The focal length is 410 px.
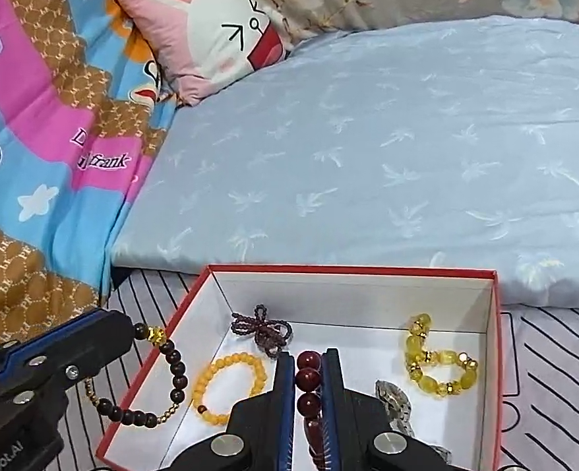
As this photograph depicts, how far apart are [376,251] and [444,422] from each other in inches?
6.06

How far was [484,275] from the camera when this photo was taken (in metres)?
0.25

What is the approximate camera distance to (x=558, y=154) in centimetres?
38.3

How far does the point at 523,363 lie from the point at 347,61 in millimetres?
715

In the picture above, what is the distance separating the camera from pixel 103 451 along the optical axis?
214 millimetres

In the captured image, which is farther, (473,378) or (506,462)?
(473,378)

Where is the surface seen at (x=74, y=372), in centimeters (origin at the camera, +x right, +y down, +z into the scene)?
(-7.7, 4.7, 12.5)

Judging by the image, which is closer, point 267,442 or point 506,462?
point 267,442

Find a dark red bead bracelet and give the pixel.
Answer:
(310, 392)

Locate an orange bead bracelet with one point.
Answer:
(228,382)

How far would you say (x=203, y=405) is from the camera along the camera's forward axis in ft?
0.98

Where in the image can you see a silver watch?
(393,402)

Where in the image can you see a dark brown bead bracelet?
[155, 402]

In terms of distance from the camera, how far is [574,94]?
497 millimetres

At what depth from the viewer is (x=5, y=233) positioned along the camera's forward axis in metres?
0.44

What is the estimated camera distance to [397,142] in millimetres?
479

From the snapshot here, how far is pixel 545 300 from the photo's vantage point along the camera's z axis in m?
0.27

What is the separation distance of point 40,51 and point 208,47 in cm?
37.5

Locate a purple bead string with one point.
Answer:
(264, 326)

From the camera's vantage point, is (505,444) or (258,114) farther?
(258,114)

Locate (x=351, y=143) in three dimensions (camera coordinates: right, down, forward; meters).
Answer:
(0.077, -0.116, 0.502)

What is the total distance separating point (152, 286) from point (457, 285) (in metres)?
0.32

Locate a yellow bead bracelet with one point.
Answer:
(436, 366)
